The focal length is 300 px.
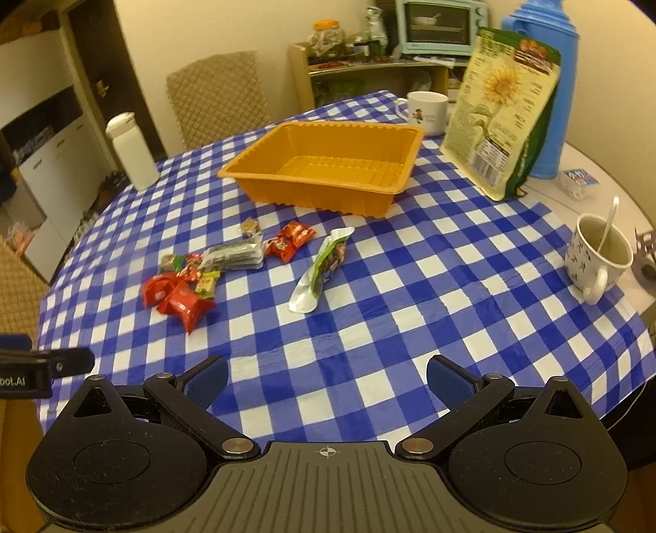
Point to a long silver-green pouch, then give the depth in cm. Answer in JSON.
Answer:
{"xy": [322, 267], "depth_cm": 32.7}

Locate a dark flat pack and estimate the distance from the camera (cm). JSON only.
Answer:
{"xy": [235, 256], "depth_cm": 36.1}

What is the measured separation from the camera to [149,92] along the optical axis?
3.578 feet

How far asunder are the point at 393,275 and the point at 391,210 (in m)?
0.115

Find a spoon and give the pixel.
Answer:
(608, 223)

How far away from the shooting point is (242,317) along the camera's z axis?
327mm

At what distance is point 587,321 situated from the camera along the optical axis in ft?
0.829

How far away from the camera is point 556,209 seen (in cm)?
38.0

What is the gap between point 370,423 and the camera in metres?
0.237

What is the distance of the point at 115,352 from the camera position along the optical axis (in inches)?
12.33

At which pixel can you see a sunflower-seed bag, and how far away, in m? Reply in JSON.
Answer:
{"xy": [499, 110], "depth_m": 0.349}

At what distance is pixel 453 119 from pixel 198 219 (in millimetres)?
477

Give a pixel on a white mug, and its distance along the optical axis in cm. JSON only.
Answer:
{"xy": [426, 112], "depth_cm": 51.1}

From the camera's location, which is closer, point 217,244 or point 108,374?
point 108,374

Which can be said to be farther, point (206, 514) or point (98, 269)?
point (98, 269)

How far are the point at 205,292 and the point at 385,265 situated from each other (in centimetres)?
21.4

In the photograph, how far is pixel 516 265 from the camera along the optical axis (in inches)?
12.47

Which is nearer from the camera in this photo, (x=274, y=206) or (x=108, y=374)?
(x=108, y=374)

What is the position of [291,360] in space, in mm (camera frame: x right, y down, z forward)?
(-34, 72, 281)

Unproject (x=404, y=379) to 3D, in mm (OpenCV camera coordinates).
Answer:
(68, 85, 258)

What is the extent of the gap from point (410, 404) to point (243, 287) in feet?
0.743

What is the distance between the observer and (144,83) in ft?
3.440

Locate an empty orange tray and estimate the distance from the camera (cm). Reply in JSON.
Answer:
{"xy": [311, 197], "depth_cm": 40.6}
